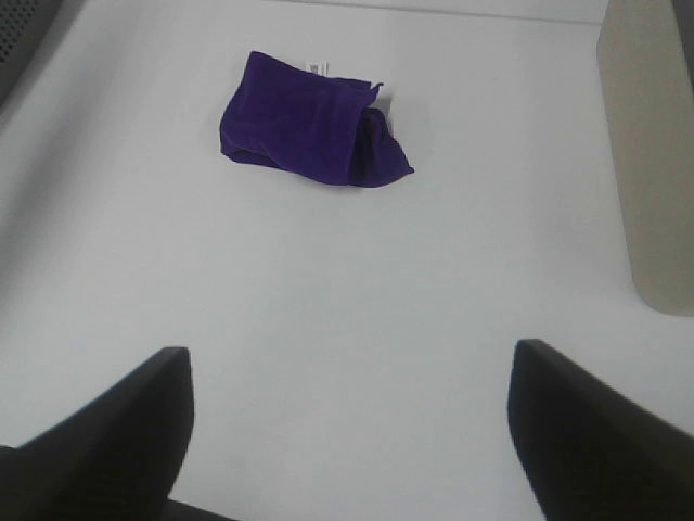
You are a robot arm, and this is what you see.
How far does the surface at x=408, y=279 lie from the point of view of this shot in cm? No need to be exact.
Answer:
I'd say 51cm.
How far from the camera would you say the surface at x=322, y=430 is in cm? No need to be exact.
Answer:
Depth: 47cm.
The surface at x=43, y=410 is how far from the camera in cm? No need to be exact.
Answer:
The surface at x=43, y=410 sits about 51cm away.
I want to know how far the surface at x=310, y=481 is from the camera. [cm] No need to be exact.
Answer:
It's 45cm away.
Need depth of the surface at x=30, y=452 from the camera. [cm] No need to be exact.
Answer:
It's about 8cm away.
Roughly how far is the surface at x=30, y=452 from the surface at x=392, y=241 in the actual scene in cm? No need to be exact.
Answer:
Roughly 46cm in a straight line.
Give me the depth of the surface at x=56, y=471. [cm] No need to be exact.
Answer:
7cm or so.
Work out how far the surface at x=392, y=241 is from the camera's viewpoint. [cm] No need to be exact.
Answer:
The surface at x=392, y=241 sits about 53cm away.
